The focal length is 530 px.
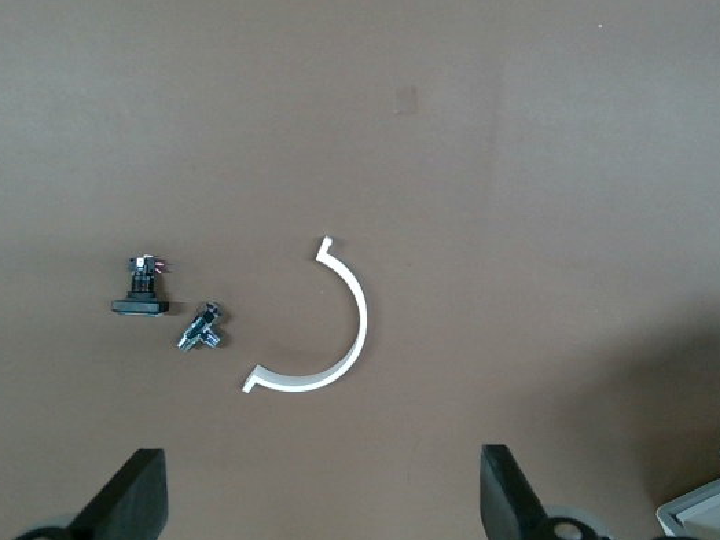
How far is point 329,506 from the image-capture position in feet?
2.076

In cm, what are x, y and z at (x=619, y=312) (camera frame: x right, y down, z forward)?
(29.0, 4.8, 59.5)

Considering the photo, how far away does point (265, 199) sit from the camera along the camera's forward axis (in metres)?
0.565

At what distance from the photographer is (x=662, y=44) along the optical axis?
1.776 feet

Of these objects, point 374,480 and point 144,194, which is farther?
point 374,480

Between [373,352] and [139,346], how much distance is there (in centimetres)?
26.0

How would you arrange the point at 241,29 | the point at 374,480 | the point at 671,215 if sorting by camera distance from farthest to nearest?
the point at 374,480
the point at 671,215
the point at 241,29

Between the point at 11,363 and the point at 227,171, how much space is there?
32.6 centimetres

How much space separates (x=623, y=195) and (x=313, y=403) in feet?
1.345

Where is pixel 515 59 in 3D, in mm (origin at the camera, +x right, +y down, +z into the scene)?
(161, -217, 542)

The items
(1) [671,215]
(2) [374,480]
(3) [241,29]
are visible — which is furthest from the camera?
(2) [374,480]

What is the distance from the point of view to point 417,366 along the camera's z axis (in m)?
0.603

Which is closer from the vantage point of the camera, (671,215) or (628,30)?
(628,30)

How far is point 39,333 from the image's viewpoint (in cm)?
58.6

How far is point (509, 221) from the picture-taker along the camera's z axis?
0.574 meters

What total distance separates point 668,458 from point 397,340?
14.00 inches

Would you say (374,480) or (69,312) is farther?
(374,480)

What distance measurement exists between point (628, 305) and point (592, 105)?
8.83 inches

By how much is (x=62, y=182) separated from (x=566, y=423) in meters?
0.621

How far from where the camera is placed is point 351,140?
555 mm

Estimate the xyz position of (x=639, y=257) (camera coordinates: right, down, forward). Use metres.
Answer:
(0.308, -0.014, 0.584)

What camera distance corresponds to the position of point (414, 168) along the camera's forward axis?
22.10 inches

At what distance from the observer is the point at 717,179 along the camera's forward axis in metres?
0.569
